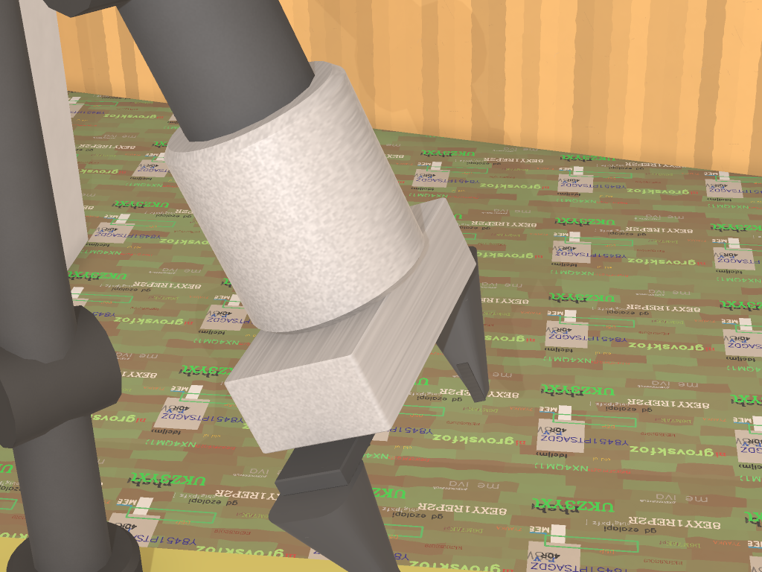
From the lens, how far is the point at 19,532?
6.790 ft

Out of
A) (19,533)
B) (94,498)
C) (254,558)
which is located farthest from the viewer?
(19,533)

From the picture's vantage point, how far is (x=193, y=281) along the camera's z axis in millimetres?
2687

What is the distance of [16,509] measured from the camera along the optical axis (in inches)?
83.34

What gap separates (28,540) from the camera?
2.802 feet

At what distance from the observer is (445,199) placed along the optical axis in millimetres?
504

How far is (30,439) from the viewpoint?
76.6 cm

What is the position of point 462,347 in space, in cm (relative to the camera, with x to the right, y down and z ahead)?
(3.0, 2.2, 53.9)

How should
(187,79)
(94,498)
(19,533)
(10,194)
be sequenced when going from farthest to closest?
(19,533)
(94,498)
(10,194)
(187,79)

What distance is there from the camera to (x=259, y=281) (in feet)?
1.47

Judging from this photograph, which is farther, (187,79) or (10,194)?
(10,194)

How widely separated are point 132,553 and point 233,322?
1.72 metres

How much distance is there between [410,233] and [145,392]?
1.96 m

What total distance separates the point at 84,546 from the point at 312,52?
251.0 cm

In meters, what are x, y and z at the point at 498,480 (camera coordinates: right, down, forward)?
(0.172, 0.282, 2.146)

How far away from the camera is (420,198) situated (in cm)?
296.1

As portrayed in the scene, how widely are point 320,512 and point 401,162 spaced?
270.5 centimetres

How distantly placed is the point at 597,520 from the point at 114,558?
1314mm

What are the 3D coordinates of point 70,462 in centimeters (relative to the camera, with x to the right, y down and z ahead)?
(-16.6, 9.4, 78.6)

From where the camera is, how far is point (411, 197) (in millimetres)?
2965

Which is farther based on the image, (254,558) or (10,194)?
(254,558)

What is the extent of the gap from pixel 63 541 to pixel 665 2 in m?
2.33
